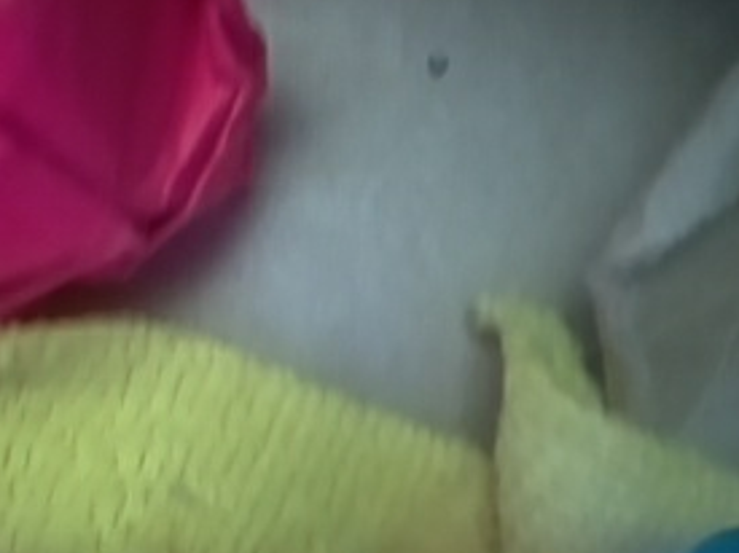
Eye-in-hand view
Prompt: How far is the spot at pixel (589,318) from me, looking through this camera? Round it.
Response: About 0.09 meters.

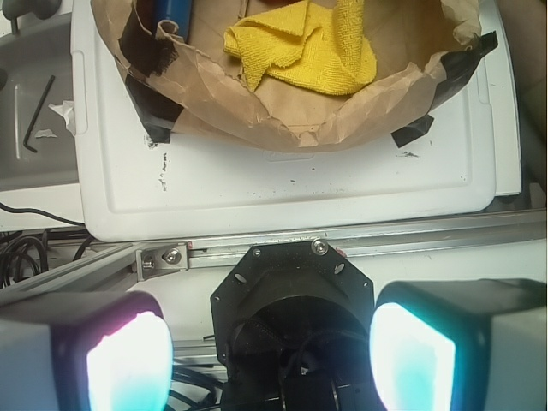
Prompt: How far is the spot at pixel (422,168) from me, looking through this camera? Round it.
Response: About 0.28 meters.

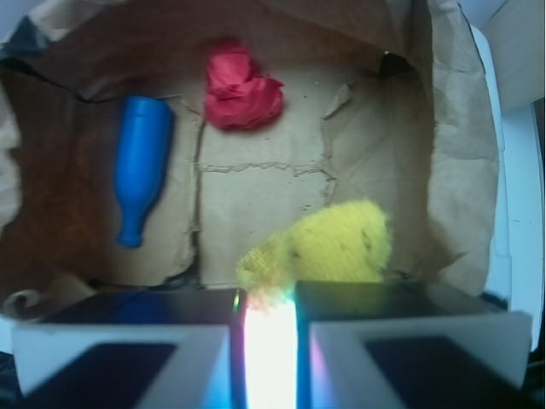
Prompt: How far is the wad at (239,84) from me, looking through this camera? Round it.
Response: About 0.18 meters.

